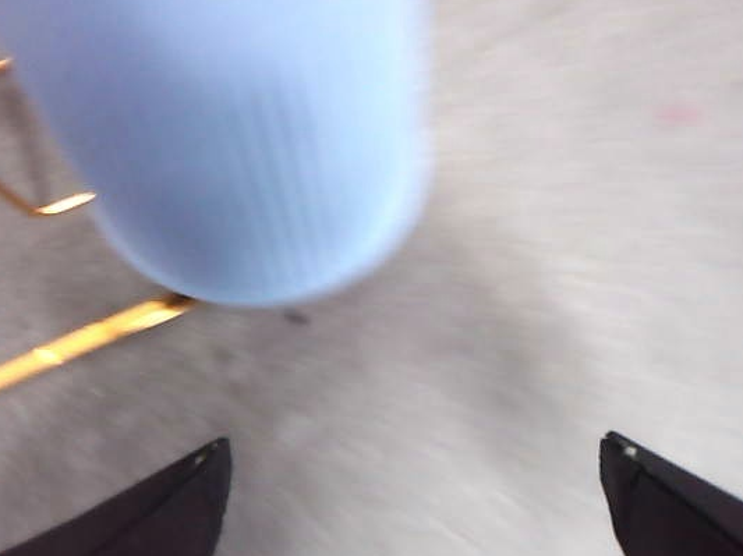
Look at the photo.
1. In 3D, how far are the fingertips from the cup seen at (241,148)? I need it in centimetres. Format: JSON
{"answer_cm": 7}
